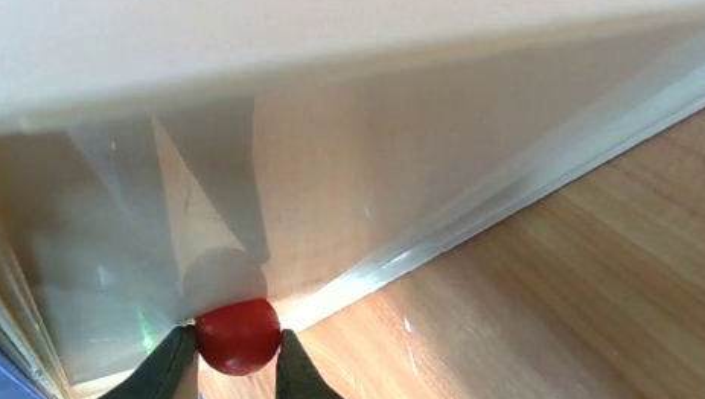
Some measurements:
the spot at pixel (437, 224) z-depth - 10.9 cm
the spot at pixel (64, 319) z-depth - 9.2 cm
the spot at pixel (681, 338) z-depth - 9.0 cm
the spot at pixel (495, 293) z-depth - 12.4 cm
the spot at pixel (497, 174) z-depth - 9.0 cm
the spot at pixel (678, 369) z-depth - 9.2 cm
